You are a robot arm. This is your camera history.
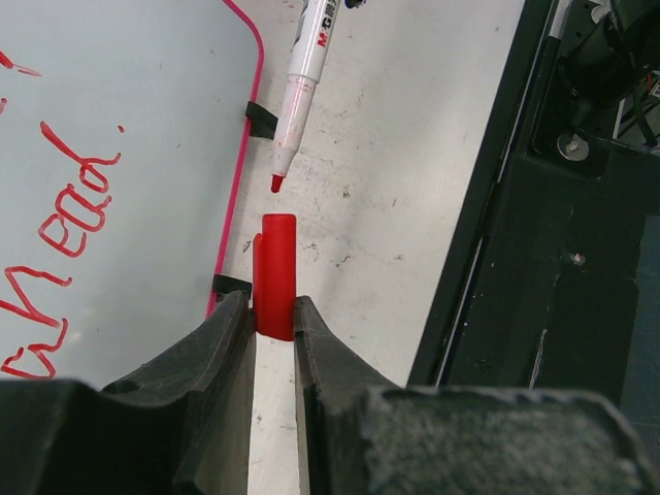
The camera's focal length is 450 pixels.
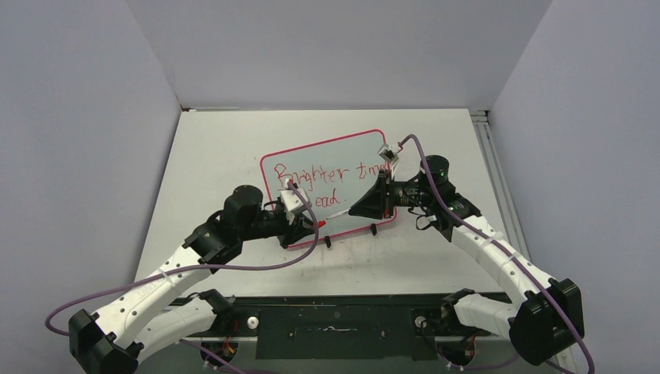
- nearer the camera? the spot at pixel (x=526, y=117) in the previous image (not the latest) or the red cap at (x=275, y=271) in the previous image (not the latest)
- The red cap at (x=275, y=271) in the previous image (not the latest) is closer.
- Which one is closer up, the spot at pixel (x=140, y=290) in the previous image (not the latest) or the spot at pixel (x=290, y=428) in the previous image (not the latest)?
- Should be the spot at pixel (x=140, y=290) in the previous image (not the latest).
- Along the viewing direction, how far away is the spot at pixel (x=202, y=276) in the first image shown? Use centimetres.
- Estimated at 30.5cm.
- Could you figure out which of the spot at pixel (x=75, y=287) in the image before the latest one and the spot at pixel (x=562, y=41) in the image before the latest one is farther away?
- That would be the spot at pixel (x=562, y=41) in the image before the latest one.
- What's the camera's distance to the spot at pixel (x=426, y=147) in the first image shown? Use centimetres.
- The camera is 40.9cm from the spot at pixel (x=426, y=147) in the first image shown.
